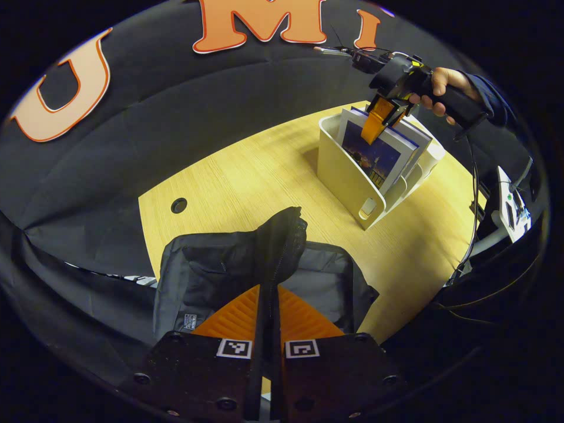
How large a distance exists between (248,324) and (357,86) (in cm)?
89.2

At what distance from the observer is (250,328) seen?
82mm

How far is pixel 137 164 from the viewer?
423 mm

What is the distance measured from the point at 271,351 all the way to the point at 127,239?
0.873 meters

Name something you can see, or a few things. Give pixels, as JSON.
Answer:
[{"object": "dark sleeve", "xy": [487, 103]}]

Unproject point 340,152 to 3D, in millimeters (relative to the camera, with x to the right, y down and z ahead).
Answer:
(125, -140, 366)

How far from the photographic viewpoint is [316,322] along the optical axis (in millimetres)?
88

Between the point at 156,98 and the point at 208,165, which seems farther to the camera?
the point at 208,165

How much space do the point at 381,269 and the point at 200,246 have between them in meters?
0.437

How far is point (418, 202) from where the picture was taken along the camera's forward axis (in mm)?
481

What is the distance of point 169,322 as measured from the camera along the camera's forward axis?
0.860ft

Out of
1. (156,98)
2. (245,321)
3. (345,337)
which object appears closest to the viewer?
(345,337)

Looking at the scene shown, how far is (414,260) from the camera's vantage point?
0.399m

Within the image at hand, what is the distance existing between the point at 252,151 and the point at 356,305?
57.8cm

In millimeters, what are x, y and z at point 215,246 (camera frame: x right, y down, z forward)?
(-148, 89, 393)

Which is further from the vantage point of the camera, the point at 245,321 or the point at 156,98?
the point at 156,98

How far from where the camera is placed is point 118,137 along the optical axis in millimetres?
307

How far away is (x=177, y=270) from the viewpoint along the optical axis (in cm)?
33.6
